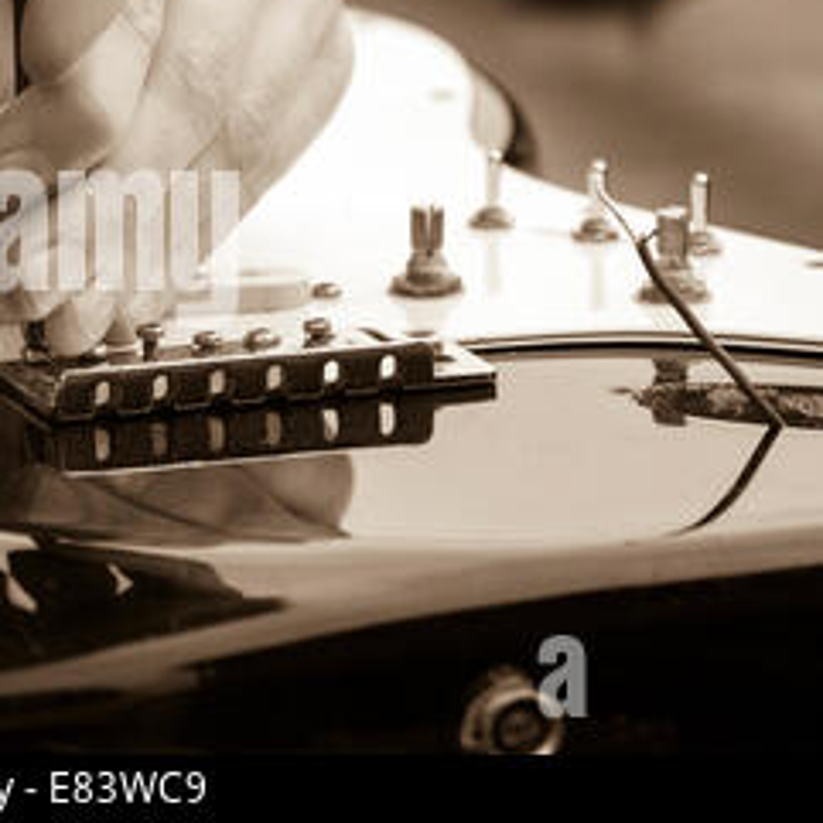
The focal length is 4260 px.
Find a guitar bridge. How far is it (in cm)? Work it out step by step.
Position in the image: (233, 373)
Endpoints: (1, 387), (486, 367)
Span in pixels = √((486 - 1)² + (387 - 367)²) = 485 px
Real span ≈ 8.6 cm
Distance = focal length · real span / span in pixels = 4260 · 8.6 / 485 = 75.5 cm
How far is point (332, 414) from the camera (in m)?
0.757
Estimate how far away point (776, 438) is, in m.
0.750
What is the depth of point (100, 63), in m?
0.783
